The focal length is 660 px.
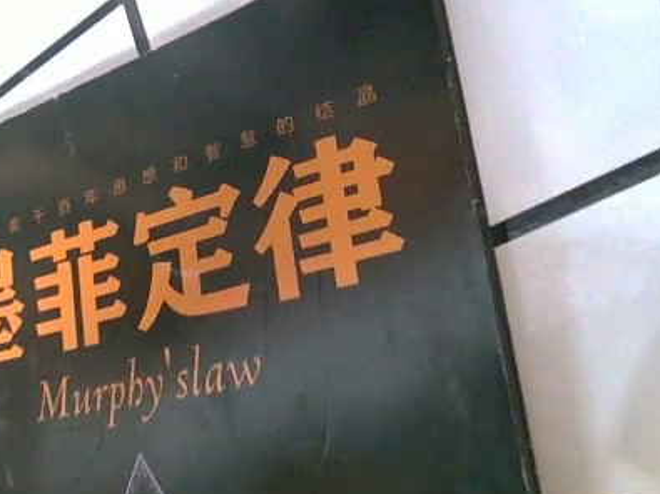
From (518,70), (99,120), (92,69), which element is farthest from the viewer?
(92,69)

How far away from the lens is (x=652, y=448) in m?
0.107

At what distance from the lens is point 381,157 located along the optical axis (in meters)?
0.117

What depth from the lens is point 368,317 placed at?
0.113m

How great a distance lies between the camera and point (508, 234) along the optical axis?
0.122m

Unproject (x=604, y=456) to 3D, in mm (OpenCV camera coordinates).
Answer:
(44, 34, 109)

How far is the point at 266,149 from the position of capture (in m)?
0.127

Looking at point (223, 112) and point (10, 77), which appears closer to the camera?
point (223, 112)

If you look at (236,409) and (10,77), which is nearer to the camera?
(236,409)

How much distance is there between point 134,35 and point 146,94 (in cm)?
3.3

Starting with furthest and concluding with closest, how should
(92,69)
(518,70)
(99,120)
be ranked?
(92,69) > (99,120) > (518,70)

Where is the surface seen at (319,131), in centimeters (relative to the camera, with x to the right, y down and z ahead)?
(-0.2, -2.1, 12.3)

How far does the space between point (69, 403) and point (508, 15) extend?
11.8 centimetres

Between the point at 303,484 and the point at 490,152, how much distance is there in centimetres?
6.9

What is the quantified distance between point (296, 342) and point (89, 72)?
3.98 inches

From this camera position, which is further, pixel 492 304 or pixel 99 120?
pixel 99 120

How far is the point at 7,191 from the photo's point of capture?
156 millimetres

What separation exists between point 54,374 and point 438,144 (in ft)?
0.308

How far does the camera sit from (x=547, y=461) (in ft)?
0.367

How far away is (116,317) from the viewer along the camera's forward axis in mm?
135

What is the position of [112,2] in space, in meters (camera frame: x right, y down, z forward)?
(-0.057, -0.064, 0.173)

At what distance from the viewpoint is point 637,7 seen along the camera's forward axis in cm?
12.1
